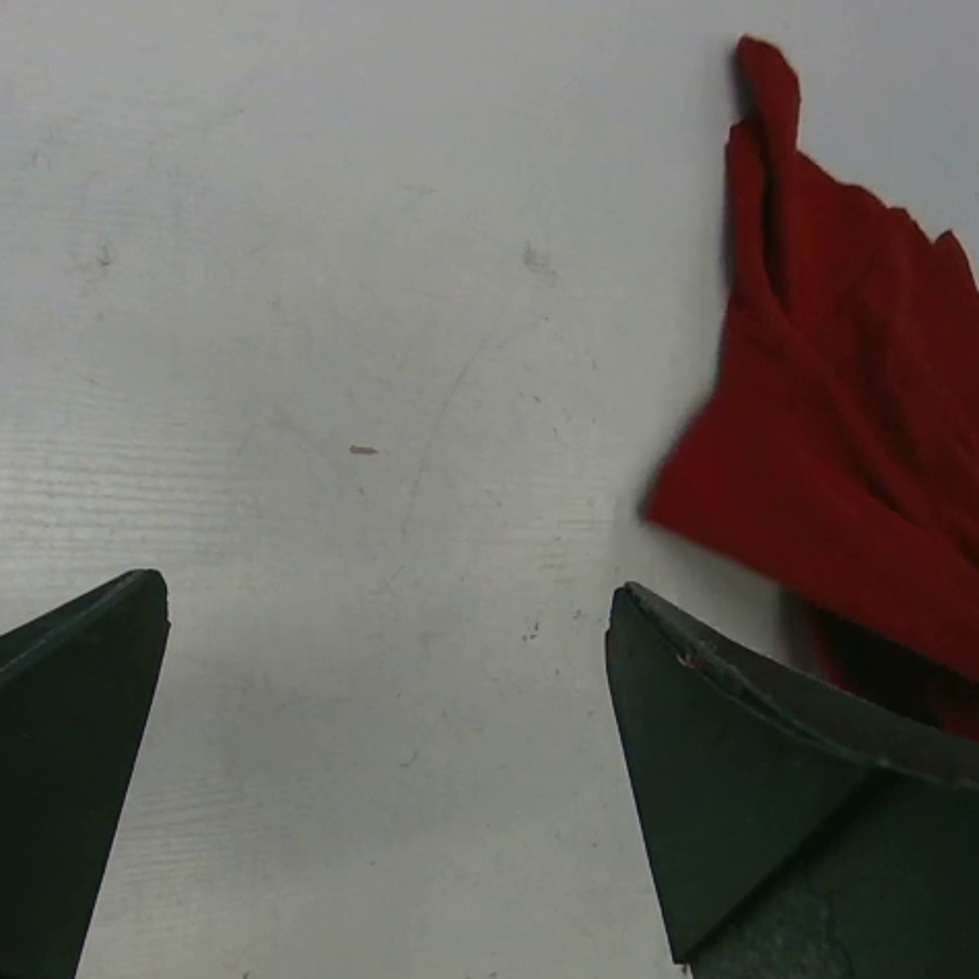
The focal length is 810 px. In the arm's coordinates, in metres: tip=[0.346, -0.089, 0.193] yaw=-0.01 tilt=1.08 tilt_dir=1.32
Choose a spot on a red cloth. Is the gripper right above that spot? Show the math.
Red cloth: pixel (874, 458)
Where the gripper would land: (214, 608)
Gap right in the picture: about 0.346 m
Gap up in the picture: about 0.085 m
Picture right, in the arm's axes = (cos(yaw), sin(yaw)) = (cos(-0.01), sin(-0.01)) = (1.000, -0.010)
Picture up, in the arm's axes = (-sin(yaw), cos(yaw)) = (0.010, 1.000)
Move = gap right * picture right + gap up * picture up = 0.346 * (1.000, -0.010) + 0.085 * (0.010, 1.000) = (0.347, 0.082) m
Target = tip + move = (0.346, -0.089) + (0.347, 0.082) = (0.693, -0.007) m
Distance to move = sqrt(0.347^2 + 0.082^2) = 0.357 m
Lined up (within 0.02 m)? 0.357 >= 0.02, so no
